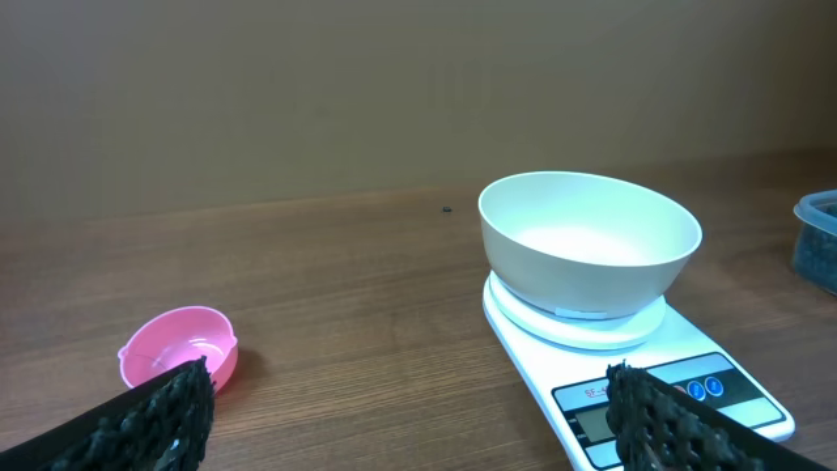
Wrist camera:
### In the real world, how wide is the bowl at (591, 241)?
A. 5 inches
B. 8 inches
C. 11 inches
A.

### checking depth order, the scale at (553, 344) or the bowl at (591, 241) nearer the camera?
A. the bowl
B. the scale
B.

